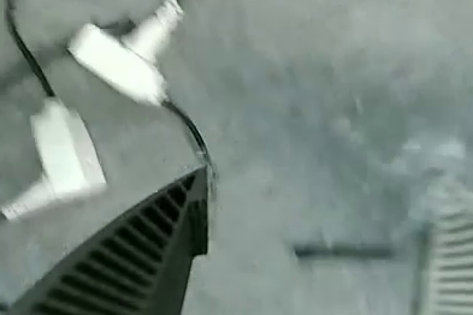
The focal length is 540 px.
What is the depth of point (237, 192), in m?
0.303
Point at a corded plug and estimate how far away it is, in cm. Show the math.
Pixel: (120, 60)
Edges: (76, 34), (160, 51)
Size in the image = √((160 - 76)² + (51 - 34)²) = 86 px
Real size ≈ 4.7 cm
Distance = focal length · real size / size in the image = 540 · 4.7 / 86 = 29.5 cm
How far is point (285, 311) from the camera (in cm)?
29.1
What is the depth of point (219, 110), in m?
0.309
